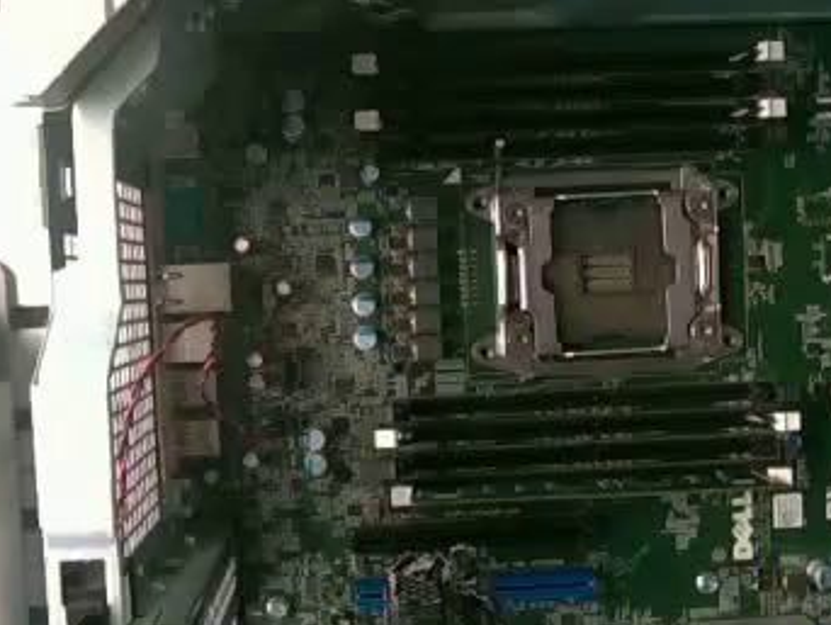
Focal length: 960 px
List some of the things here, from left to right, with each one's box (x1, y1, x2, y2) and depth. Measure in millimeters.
1. blue plastic part: [355, 576, 386, 615]; 359 mm
2. blue plastic part: [491, 567, 600, 606]; 360 mm

